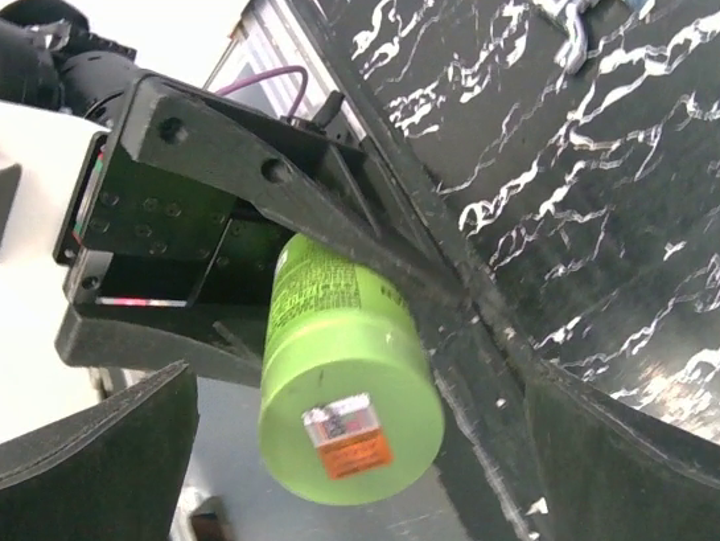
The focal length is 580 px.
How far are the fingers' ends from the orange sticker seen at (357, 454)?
0.024 meters
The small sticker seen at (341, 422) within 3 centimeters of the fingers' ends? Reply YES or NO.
YES
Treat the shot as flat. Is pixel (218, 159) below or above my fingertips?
above
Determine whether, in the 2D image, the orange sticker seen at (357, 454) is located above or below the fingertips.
below
